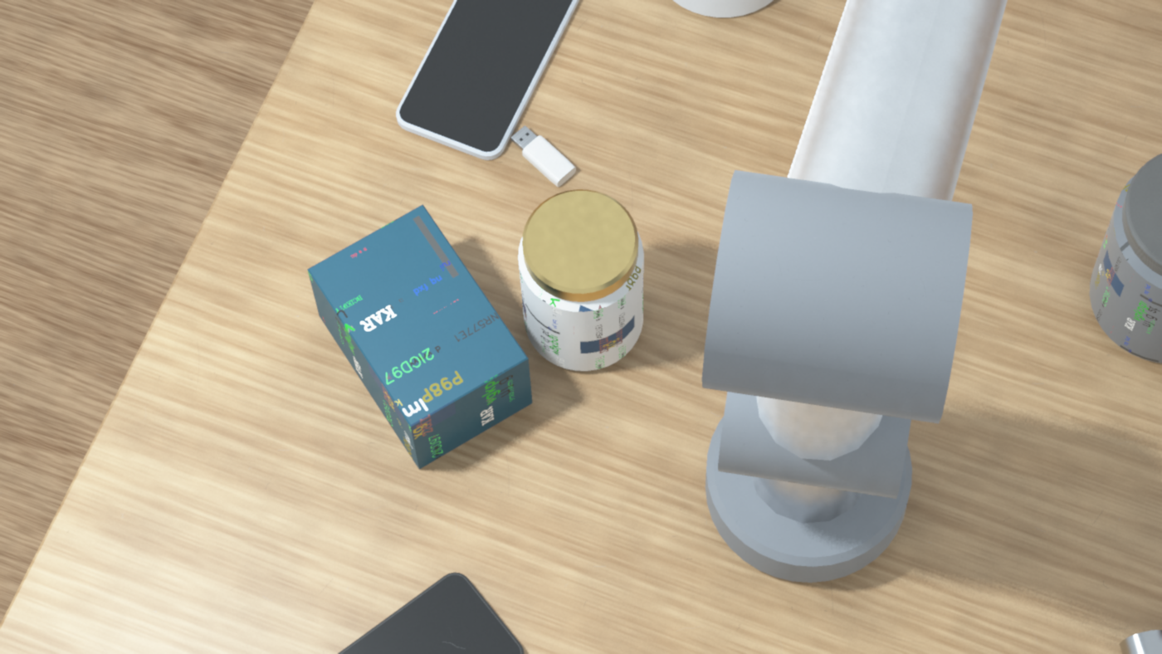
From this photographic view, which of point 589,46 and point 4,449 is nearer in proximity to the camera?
point 589,46

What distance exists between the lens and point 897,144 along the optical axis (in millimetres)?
1113

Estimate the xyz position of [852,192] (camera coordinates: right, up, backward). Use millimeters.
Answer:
(109, 54, -1089)

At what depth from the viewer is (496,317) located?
1552mm

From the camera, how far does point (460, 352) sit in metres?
1.544

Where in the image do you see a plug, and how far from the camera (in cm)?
(544, 156), 166.0 cm

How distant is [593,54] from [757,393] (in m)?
0.635

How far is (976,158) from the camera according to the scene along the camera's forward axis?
1663mm

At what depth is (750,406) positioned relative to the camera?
4.657 feet

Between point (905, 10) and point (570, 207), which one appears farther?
point (570, 207)

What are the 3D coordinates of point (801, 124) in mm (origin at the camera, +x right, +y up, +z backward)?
(135, 125, -1676)

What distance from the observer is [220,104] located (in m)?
2.674

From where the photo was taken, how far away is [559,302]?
1.528m

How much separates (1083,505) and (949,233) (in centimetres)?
54.2

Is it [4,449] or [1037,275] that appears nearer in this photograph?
[1037,275]

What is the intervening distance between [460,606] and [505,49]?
36.4 centimetres

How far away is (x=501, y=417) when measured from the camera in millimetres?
1592

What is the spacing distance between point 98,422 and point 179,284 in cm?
92.8
